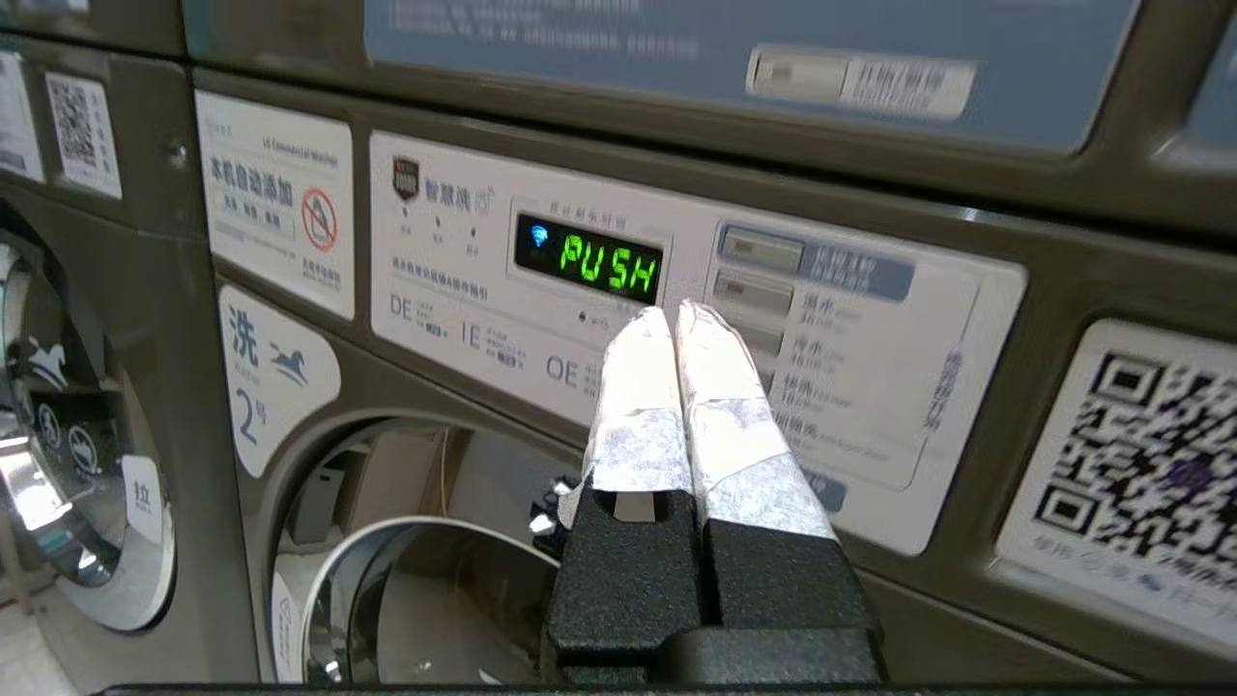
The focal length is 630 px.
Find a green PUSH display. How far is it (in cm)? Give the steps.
Position in the image: (589, 260)
Endpoints: (580, 285), (594, 232)
Apparent size = √((594 - 580)² + (285 - 232)²) = 55 px
True size ≈ 2.3 cm
Distance = focal length × true size / apparent size = 630 × 2.3 / 55 = 26.3 cm
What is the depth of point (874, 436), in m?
0.220
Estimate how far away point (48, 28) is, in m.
0.517
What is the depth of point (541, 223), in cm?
26.8
